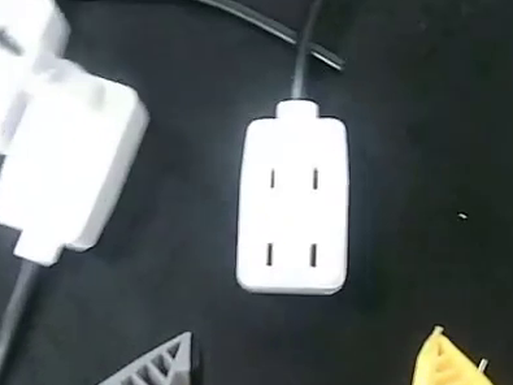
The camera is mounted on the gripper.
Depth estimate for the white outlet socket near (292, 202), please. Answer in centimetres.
Its depth is about 16.3 centimetres.
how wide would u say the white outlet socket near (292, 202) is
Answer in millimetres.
Probably around 30 millimetres.
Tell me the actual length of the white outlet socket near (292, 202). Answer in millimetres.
It measures roughly 57 millimetres.
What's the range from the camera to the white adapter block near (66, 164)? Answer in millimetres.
It's 167 millimetres away.
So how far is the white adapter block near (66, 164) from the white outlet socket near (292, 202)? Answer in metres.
Estimated: 0.065 metres.
